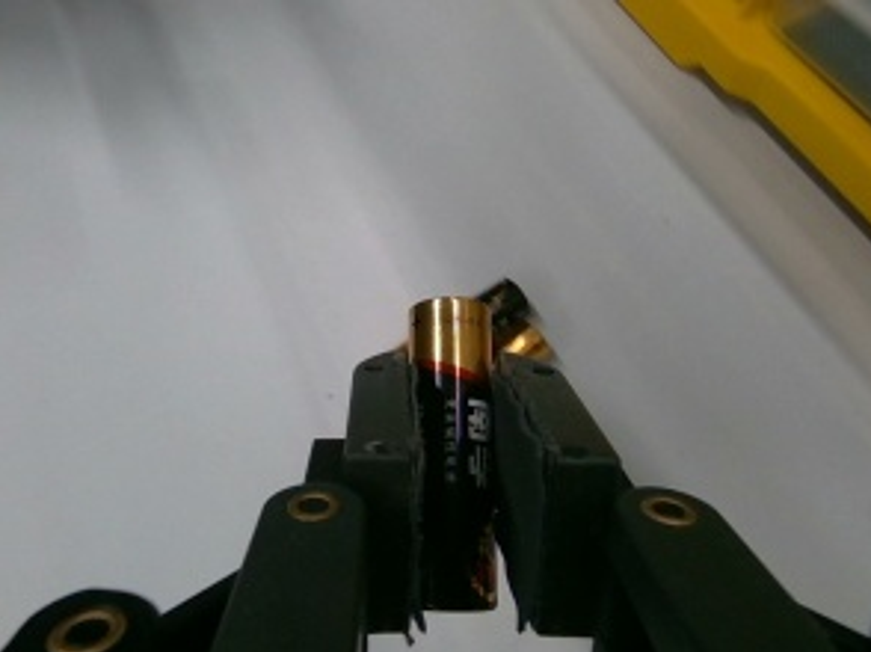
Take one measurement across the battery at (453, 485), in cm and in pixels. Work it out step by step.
True span ≈ 5.1 cm
Edges: (449, 297), (456, 608)
Span in the image = sqrt((456 - 449)^2 + (608 - 297)^2) = 311 px
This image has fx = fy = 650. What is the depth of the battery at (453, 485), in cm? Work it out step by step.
Depth = focal length * true span / span in the image = 650 * 5.1 / 311 = 10.7 cm
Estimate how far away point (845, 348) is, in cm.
18.7
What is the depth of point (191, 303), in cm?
22.5
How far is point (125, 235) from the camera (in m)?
0.24
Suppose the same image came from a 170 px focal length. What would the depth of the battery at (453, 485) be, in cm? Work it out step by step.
Depth = focal length * true span / span in the image = 170 * 5.1 / 311 = 2.8 cm
